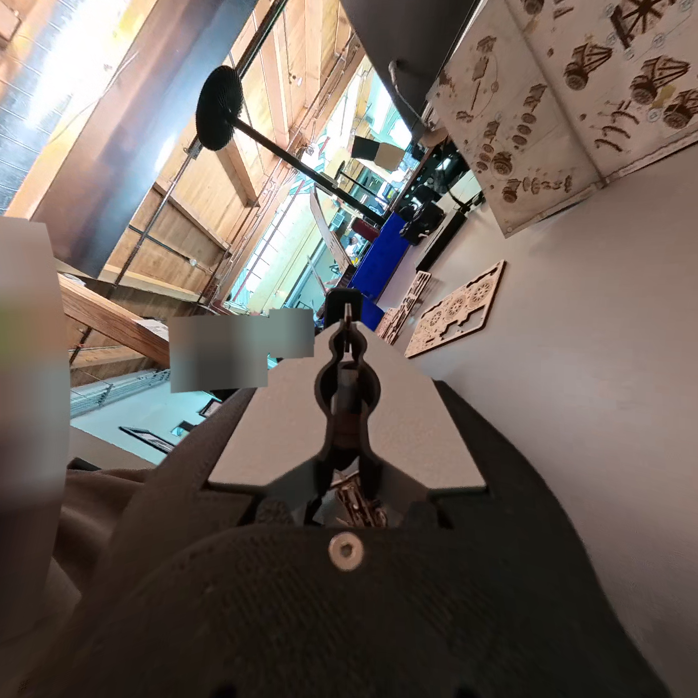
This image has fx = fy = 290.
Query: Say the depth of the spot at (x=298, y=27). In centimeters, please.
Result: 458.0 centimeters.
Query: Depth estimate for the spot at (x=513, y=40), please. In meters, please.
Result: 0.221 meters.
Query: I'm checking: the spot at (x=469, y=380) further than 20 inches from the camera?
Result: No.
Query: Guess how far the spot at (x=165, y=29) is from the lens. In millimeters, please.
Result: 2070 millimeters.
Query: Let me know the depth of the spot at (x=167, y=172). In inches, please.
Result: 141.0 inches.
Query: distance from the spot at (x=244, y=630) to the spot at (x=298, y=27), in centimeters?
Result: 684.9 centimeters.
